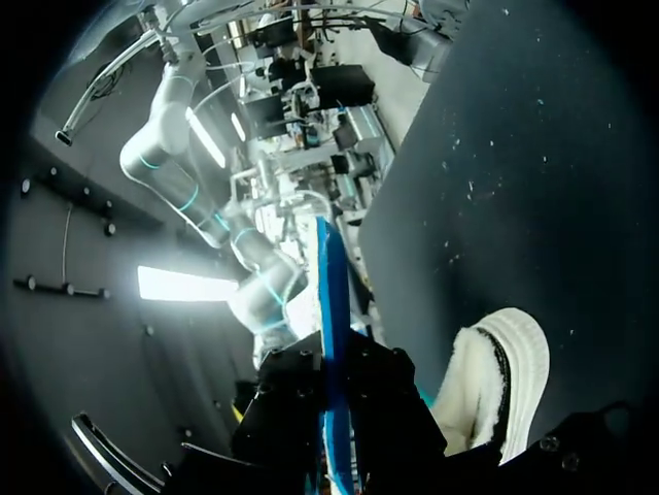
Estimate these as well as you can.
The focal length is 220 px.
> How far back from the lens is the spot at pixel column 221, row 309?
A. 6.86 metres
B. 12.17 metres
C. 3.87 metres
C.
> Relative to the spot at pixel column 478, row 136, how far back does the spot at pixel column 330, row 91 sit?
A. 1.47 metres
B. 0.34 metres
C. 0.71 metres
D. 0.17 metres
A.
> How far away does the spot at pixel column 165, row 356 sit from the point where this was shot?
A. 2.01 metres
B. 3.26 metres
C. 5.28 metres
A.
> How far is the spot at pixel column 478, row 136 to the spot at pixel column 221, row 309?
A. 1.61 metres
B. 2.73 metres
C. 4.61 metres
C.
